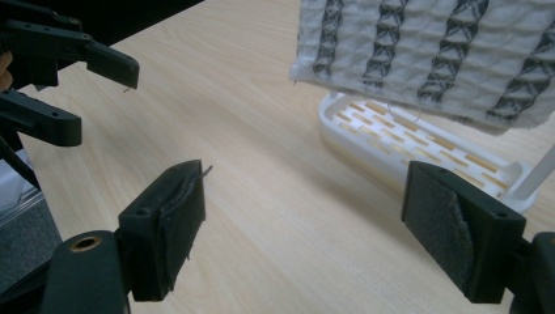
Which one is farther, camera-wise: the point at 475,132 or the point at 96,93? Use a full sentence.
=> Of the point at 475,132 and the point at 96,93, the one with the larger depth is the point at 96,93.
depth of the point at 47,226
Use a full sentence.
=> From the lens, the point at 47,226 is about 39.4 inches away.
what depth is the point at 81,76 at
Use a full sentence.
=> The distance between the lens and the point at 81,76 is 16.3 inches.
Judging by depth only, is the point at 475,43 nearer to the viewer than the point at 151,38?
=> Yep
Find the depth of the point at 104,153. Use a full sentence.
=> The camera is separated from the point at 104,153 by 11.7 inches.
